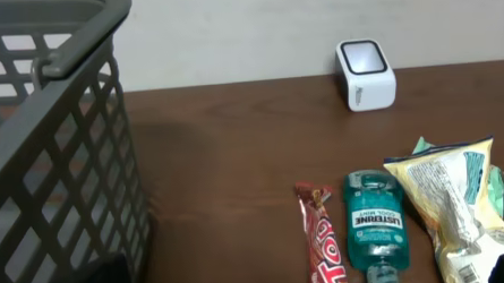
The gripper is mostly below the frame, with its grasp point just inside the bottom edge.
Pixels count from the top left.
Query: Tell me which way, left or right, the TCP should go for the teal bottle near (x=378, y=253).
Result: right
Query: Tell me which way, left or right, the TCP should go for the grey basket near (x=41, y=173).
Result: left
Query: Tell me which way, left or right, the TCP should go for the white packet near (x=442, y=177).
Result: right
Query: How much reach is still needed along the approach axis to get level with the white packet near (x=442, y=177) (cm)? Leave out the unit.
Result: 26.8
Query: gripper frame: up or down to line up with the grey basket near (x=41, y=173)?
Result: down
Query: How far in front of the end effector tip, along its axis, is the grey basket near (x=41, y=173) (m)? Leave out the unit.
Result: 0.109
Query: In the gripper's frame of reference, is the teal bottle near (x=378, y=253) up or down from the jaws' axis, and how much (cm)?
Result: down by 20.5
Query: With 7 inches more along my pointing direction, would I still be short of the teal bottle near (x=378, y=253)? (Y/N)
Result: Y
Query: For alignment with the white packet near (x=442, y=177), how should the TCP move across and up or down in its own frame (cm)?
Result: right by 14.5; down by 13.3
